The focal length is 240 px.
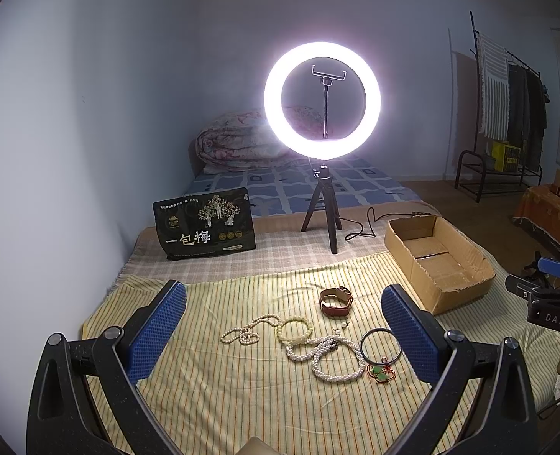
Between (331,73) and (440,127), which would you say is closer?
(331,73)

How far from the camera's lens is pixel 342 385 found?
27.0 centimetres

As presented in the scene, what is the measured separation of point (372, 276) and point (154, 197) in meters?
0.74

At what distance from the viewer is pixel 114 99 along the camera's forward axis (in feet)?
1.50

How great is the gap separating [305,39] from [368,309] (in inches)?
67.62

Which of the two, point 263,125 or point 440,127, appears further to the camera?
point 440,127

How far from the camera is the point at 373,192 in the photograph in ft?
2.97

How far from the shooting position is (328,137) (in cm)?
48.2

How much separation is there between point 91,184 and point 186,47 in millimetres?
1106

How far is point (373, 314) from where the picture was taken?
0.38 meters

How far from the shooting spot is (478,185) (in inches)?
66.93

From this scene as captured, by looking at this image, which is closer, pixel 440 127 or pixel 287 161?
pixel 287 161

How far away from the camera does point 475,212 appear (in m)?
1.32

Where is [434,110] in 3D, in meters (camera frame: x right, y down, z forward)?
(1.380, -1.030, 1.585)

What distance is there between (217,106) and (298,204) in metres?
1.06

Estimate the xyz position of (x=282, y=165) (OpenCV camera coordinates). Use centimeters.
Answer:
(1.5, -34.1, 126.9)

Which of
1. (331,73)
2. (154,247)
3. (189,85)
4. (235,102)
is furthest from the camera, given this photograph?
(235,102)

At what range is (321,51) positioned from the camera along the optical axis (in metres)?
0.37

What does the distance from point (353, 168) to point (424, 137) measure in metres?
1.12

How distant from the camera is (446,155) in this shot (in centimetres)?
179.4

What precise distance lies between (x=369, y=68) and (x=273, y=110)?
0.777 ft

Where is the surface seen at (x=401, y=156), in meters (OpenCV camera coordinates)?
(1.066, -0.608, 1.810)

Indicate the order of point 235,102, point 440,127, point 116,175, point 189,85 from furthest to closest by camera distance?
point 440,127
point 235,102
point 189,85
point 116,175
